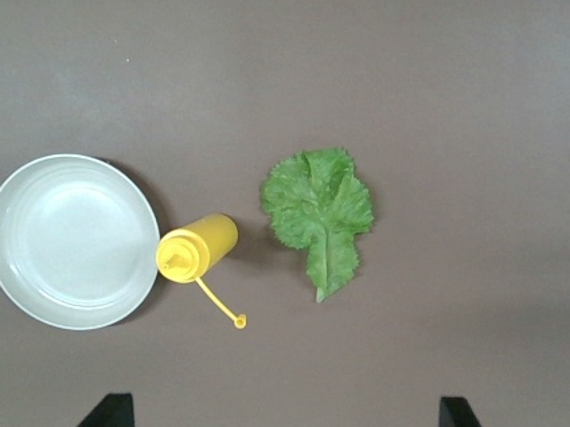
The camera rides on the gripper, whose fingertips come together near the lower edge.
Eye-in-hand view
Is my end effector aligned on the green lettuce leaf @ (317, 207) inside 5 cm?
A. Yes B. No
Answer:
A. Yes
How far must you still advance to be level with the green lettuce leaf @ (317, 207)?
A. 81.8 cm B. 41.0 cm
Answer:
B. 41.0 cm
